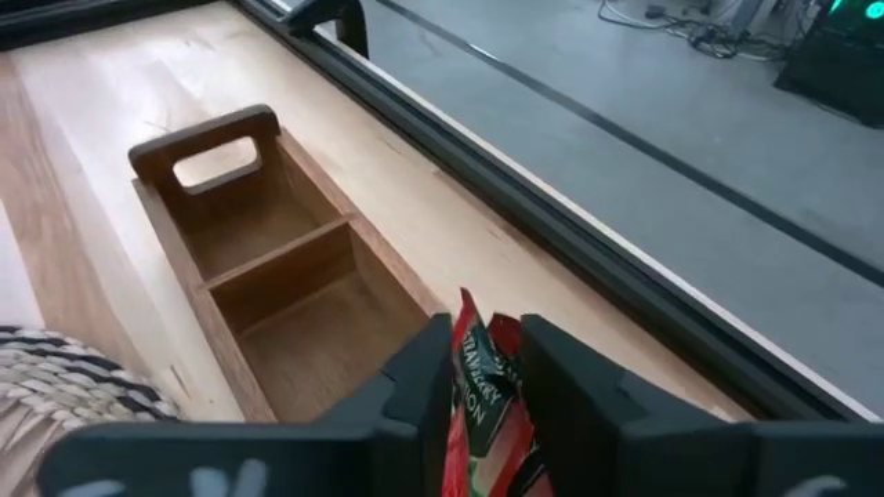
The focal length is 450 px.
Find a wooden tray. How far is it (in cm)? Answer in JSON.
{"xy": [311, 301], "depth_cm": 22.0}
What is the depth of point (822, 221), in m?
1.535
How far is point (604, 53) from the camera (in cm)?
229.1
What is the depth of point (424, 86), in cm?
201.0
